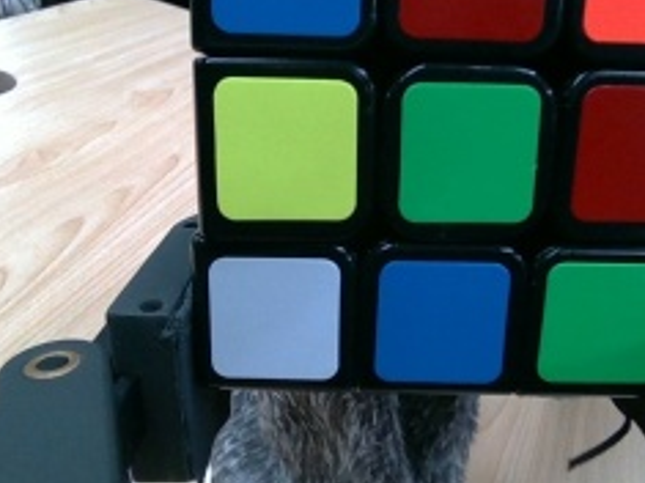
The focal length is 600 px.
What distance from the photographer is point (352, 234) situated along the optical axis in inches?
2.98

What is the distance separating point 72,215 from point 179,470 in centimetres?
26.8

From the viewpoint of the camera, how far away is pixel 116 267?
0.292 metres

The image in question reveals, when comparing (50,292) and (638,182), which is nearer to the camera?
(638,182)

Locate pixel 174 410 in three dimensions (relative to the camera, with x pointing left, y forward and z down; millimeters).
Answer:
(19, 76, 21)

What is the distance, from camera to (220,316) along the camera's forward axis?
8.0cm

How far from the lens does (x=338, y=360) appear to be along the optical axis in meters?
0.080

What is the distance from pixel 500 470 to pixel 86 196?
0.829ft

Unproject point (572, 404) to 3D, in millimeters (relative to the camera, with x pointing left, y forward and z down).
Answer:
(-113, 263, 74)

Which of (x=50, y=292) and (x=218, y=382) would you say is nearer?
(x=218, y=382)

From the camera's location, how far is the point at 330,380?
81 millimetres

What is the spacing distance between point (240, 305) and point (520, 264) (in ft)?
0.120

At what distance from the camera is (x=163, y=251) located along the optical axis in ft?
0.306

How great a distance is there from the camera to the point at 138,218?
1.069 feet

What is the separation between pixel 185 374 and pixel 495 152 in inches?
1.89

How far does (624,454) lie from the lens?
9.64 inches

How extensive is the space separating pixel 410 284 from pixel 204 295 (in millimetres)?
27

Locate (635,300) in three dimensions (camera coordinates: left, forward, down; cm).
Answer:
(-4.1, 7.6, 0.8)

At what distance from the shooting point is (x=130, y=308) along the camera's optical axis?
76mm

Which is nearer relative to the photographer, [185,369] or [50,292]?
[185,369]

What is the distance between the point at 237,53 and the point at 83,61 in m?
0.455
